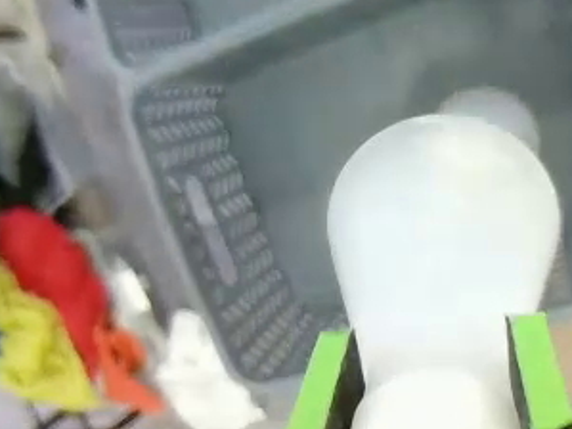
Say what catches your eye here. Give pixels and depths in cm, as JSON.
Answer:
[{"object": "translucent white conical flask", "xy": [439, 249], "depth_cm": 18.1}]

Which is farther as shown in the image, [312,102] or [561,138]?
[312,102]

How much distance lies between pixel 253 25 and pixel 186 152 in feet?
0.43

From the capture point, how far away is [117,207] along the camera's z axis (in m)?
1.69

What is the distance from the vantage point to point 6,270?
158.1cm

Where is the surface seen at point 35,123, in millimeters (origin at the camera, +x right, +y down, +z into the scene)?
(-605, -209, 1588)

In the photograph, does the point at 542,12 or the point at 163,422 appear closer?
the point at 542,12

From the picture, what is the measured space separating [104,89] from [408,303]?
160.1cm

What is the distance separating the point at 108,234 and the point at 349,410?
1611 mm

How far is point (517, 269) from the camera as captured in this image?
0.591ft

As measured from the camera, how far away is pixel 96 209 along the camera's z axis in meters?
1.69

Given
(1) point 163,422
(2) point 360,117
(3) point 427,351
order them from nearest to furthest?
1. (3) point 427,351
2. (2) point 360,117
3. (1) point 163,422

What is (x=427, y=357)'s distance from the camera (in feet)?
0.48

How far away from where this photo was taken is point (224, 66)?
472 mm

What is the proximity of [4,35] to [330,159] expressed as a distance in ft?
4.81

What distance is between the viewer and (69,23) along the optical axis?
165.8 centimetres

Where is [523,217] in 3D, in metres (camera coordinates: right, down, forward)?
(0.072, 0.001, 0.202)

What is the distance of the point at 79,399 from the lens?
1569 millimetres
